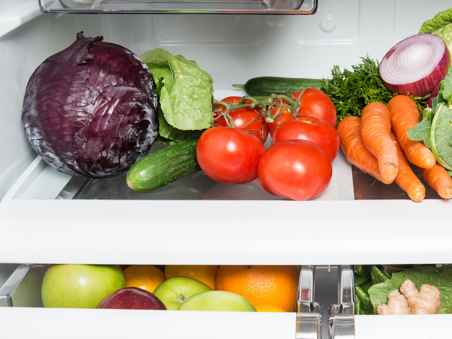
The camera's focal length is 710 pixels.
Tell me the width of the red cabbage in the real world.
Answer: Maybe 5.5 inches.
